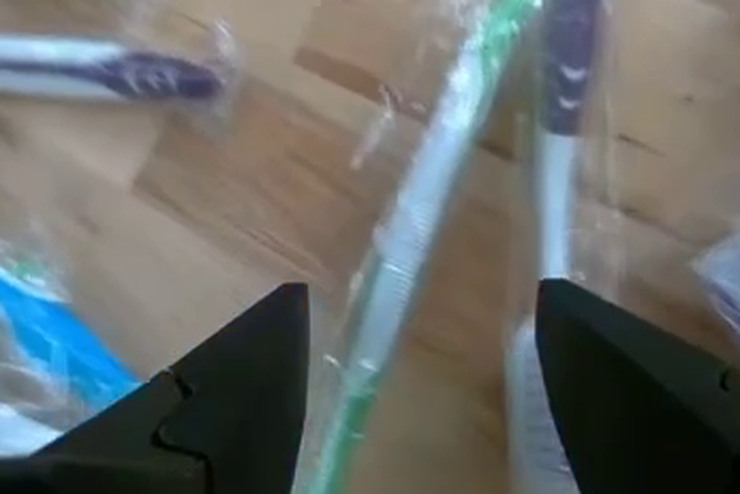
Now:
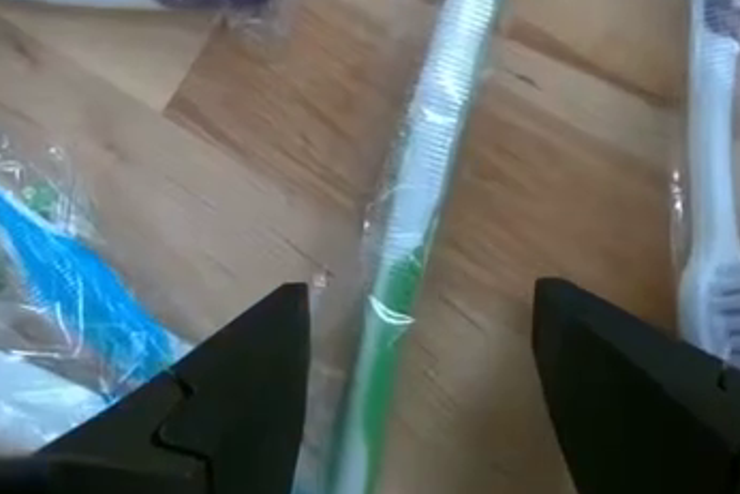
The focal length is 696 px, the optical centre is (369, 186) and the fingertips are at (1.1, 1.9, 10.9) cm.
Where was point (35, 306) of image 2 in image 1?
[21, 366]
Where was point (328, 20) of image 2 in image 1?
[266, 107]
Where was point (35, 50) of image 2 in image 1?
[14, 135]
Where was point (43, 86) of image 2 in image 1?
[24, 169]
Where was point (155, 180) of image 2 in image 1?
[122, 250]
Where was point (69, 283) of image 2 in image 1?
[52, 344]
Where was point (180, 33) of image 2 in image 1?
[140, 120]
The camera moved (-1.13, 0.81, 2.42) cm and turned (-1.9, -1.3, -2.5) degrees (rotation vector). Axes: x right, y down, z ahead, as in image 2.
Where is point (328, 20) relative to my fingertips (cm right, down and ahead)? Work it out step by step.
Match in image 1: (266, 107)
Lens distortion: small
Without the rotation = (266, 107) rotated by (1.9, 1.3, 2.5) degrees = (286, 80)
Shift in y = 80 - 20 = 60 px
Pixels from centre = 80 - 186 = -106 px
Depth = (focal length * move down - pixels from centre * move ahead) / shift = (696 * 0.81 - (-106) * 2.42) / 60 = (563.76 - (-256.52)) / 60 = 820.28 / 60 = 13.7 cm
Right of the camera = (x - centre x) * depth / focal length = (328 - 369) * 13.7 / 696 = -0.8 cm
Down from the camera = (y - centre y) * depth / focal length = (20 - 186) * 13.7 / 696 = -3.3 cm
From the fingertips = (right, down, depth) - fingertips = (-0.8, -3.3, 13.7) - (1.1, 1.9, 10.9) = (-1.9, -5.2, 2.8) cm
Between the fingers? no
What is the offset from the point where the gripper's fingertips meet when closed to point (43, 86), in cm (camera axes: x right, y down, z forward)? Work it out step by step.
Match in image 1: (24, 169)
Lens distortion: small
Without the rotation = (24, 169) rotated by (1.9, 1.3, 2.5) degrees = (44, 132)
Shift in y = 132 - 86 = 46 px
Pixels from centre = 132 - 186 = -54 px
Depth = (focal length * move down - pixels from centre * move ahead) / shift = (696 * 0.81 - (-54) * 2.42) / 46 = (563.76 - (-130.68)) / 46 = 694.44 / 46 = 15.1 cm
Right of the camera = (x - centre x) * depth / focal length = (43 - 369) * 15.1 / 696 = -7.1 cm
Down from the camera = (y - centre y) * depth / focal length = (86 - 186) * 15.1 / 696 = -2.2 cm
From the fingertips = (right, down, depth) - fingertips = (-7.1, -2.2, 15.1) - (1.1, 1.9, 10.9) = (-8.2, -4.1, 4.2) cm
Between the fingers? no
